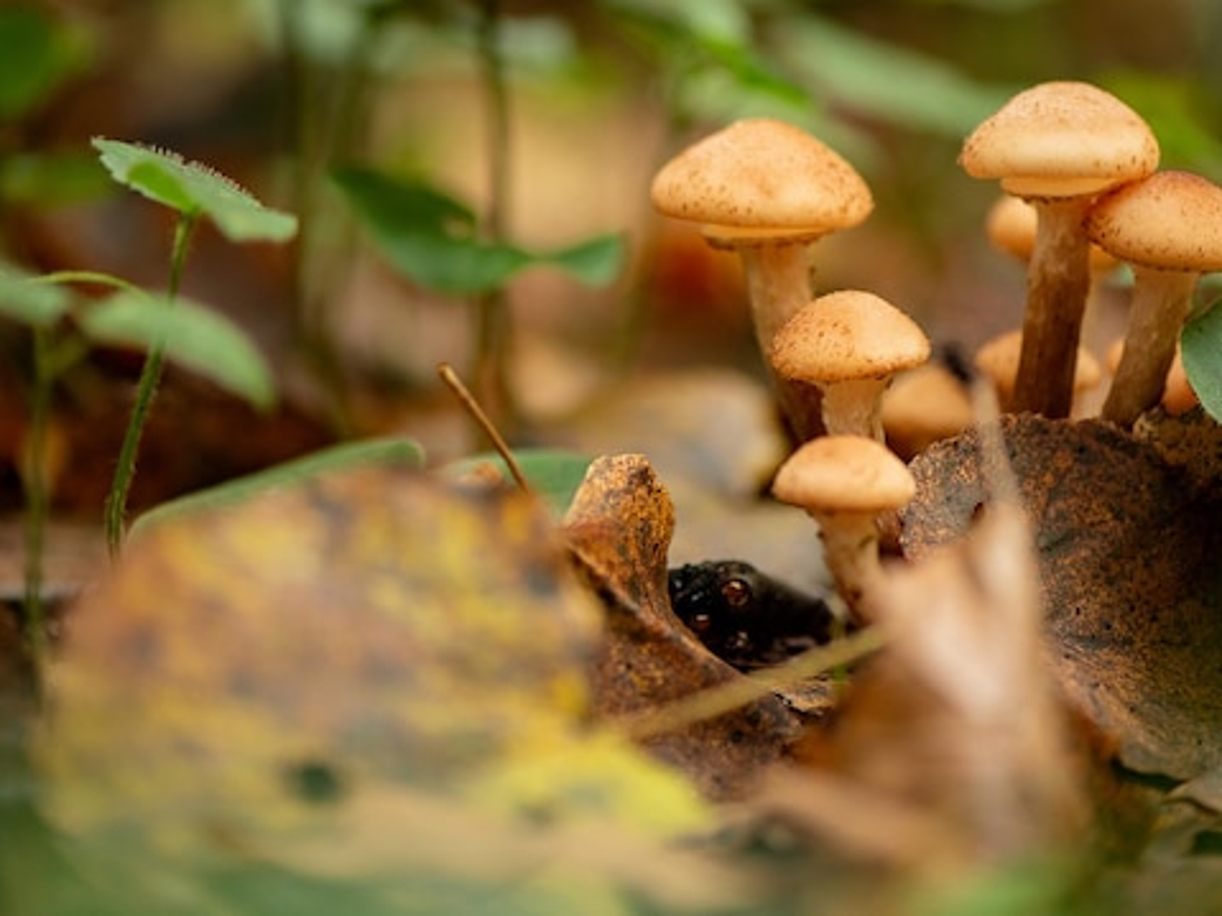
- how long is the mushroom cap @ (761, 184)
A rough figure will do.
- around 3 cm
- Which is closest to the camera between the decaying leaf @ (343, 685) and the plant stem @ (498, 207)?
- the decaying leaf
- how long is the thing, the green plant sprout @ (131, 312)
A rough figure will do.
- around 4 cm
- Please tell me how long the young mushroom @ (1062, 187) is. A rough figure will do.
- around 4 cm
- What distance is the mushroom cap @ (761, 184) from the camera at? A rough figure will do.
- around 31 cm
